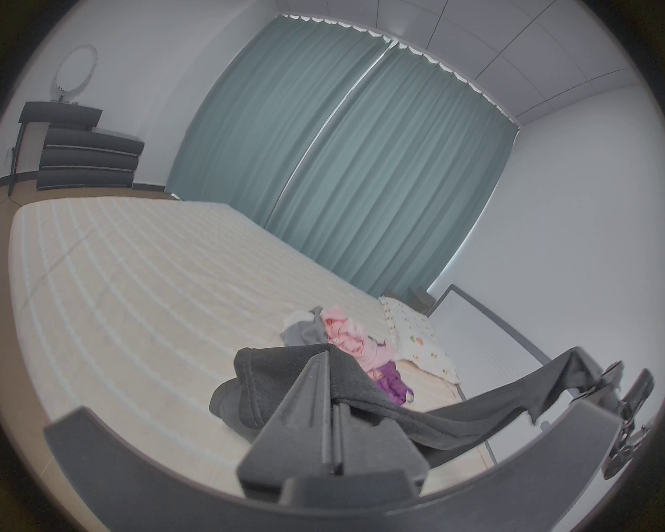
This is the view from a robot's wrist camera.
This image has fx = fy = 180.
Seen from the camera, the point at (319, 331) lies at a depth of 0.51 meters.
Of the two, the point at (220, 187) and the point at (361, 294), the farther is the point at (220, 187).
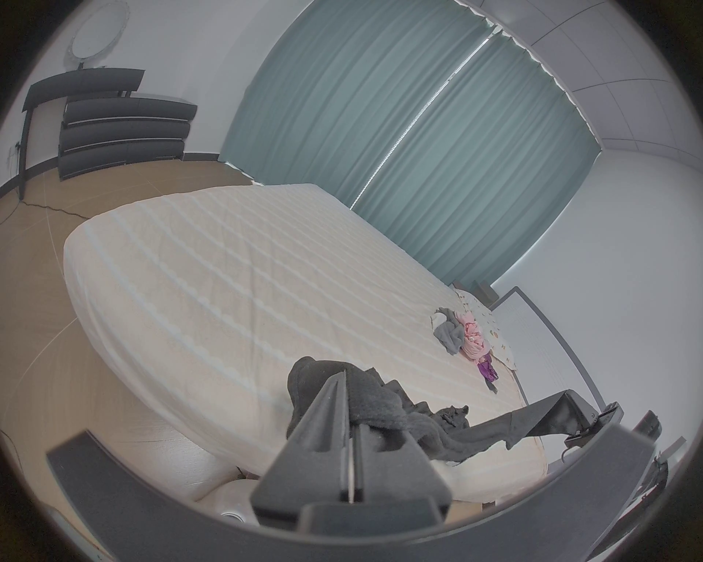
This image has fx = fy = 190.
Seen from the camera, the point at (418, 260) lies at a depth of 1.84 meters.
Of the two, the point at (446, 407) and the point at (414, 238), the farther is the point at (414, 238).
